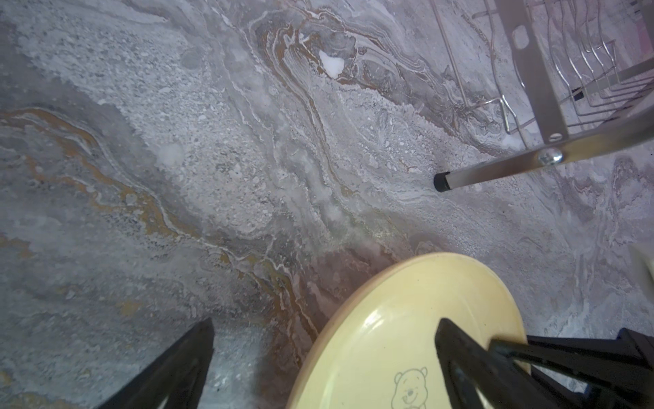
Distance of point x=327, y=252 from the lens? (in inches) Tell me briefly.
The distance from the camera to point x=327, y=252 is 6.2 inches.
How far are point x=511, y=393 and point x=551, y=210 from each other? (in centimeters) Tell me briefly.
The vector from point x=511, y=393 to point x=551, y=210 has a length of 31.8 centimeters.
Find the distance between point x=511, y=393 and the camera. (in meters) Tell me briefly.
Point x=511, y=393 sits 0.061 meters from the camera.
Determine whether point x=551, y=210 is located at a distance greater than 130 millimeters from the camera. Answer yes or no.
Yes
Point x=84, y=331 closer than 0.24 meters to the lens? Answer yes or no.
Yes
